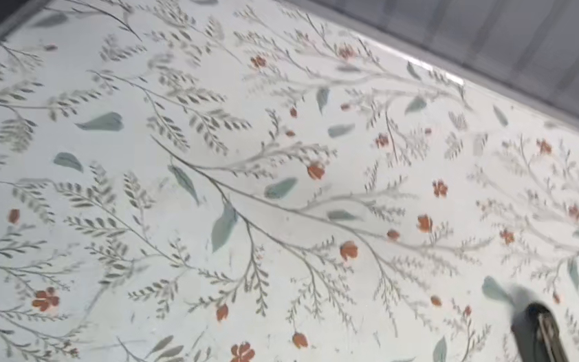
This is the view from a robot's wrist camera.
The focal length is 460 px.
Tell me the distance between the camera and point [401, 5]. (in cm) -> Approximately 51.3 cm.
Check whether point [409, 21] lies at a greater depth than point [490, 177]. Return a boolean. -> True
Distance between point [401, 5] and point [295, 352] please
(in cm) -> Approximately 36.8 cm.
